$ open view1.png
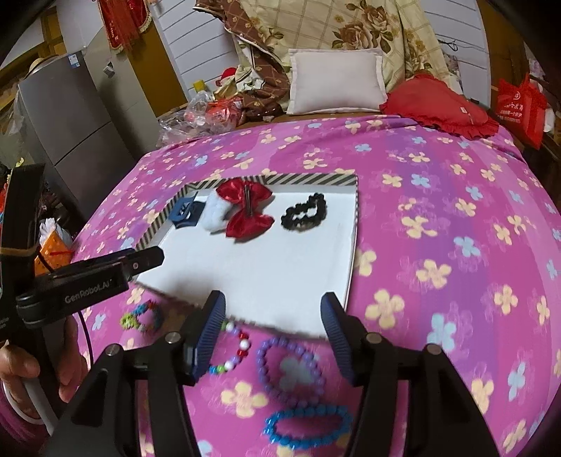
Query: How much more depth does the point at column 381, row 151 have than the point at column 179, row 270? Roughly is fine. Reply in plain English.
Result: Roughly 7 cm farther from the camera.
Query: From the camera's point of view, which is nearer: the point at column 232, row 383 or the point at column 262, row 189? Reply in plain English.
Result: That would be the point at column 232, row 383.
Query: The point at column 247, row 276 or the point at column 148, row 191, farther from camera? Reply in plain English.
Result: The point at column 148, row 191, by depth.
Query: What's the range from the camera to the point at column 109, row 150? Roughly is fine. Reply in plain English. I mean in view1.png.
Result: Depth: 108 cm.
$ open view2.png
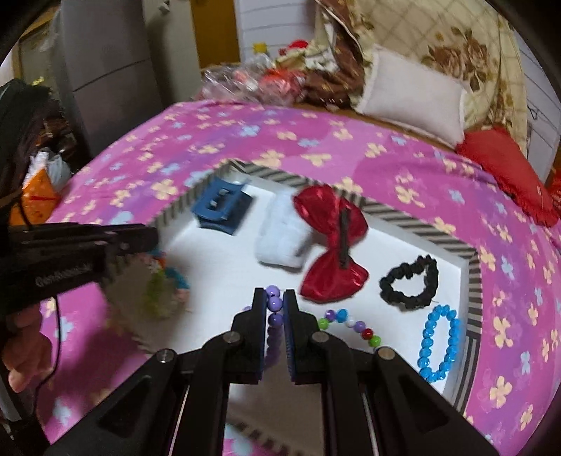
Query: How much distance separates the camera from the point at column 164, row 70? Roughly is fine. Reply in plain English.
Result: About 111 cm.
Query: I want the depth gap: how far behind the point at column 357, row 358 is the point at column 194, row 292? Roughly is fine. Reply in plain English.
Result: That's about 12 cm.
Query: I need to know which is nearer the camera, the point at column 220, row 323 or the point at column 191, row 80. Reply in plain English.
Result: Pretty sure it's the point at column 220, row 323.
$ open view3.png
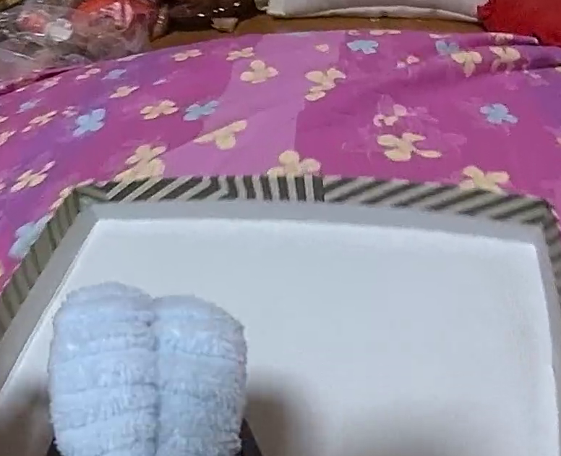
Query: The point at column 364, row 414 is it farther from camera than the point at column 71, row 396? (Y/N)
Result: Y
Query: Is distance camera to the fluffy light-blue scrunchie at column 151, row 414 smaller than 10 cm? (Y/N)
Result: Y
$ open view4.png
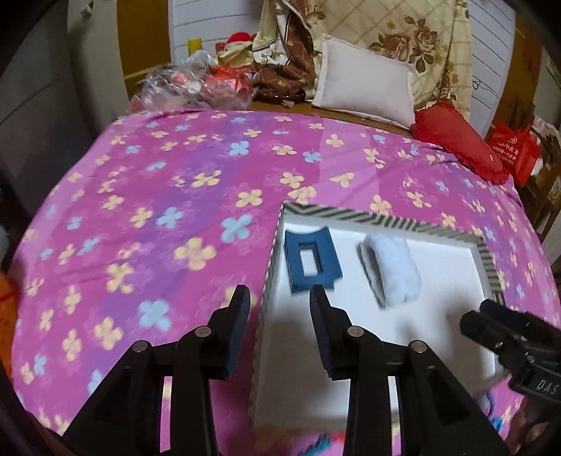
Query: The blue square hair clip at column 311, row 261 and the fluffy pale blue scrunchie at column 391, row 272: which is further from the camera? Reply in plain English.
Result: It would be the blue square hair clip.
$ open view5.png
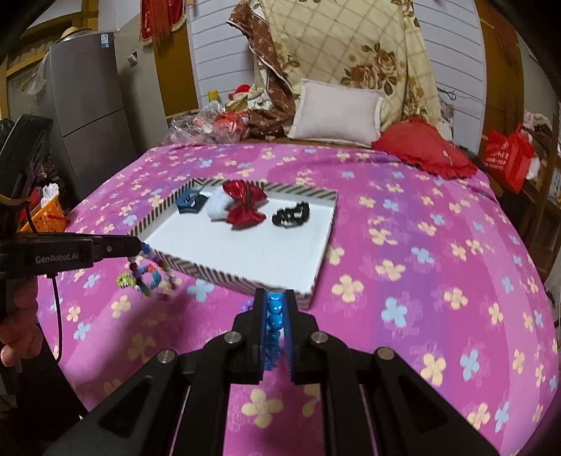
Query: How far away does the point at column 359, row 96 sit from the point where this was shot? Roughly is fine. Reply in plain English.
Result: 79 cm.
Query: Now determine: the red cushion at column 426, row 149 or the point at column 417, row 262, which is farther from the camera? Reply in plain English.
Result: Farther: the red cushion at column 426, row 149
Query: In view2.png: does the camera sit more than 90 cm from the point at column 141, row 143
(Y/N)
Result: N
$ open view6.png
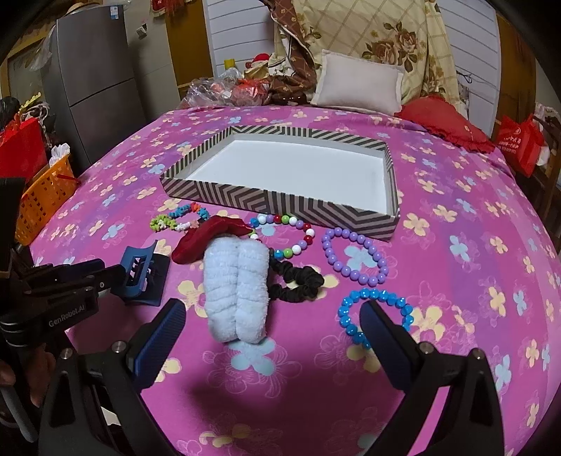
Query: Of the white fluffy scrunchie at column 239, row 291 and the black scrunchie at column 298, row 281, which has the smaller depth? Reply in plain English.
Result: The white fluffy scrunchie.
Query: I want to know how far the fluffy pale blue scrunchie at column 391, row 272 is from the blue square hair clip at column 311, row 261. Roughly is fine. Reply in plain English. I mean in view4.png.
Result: Somewhere around 9 cm.
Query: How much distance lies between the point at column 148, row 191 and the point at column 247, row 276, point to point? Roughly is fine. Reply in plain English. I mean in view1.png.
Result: 49 cm
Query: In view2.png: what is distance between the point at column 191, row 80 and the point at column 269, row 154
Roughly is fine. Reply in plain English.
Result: roughly 139 cm
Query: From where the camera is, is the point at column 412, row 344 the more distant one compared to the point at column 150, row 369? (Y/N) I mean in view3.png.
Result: Y
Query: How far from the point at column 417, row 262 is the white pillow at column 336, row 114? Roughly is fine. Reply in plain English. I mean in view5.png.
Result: 79 cm or so.
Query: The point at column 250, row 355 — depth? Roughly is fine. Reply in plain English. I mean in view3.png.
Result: Looks like 23 cm.
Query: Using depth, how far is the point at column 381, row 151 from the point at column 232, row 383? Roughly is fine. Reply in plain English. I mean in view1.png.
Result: It comes to 46 cm.
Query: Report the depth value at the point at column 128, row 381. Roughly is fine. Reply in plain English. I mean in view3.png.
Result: Approximately 9 cm.
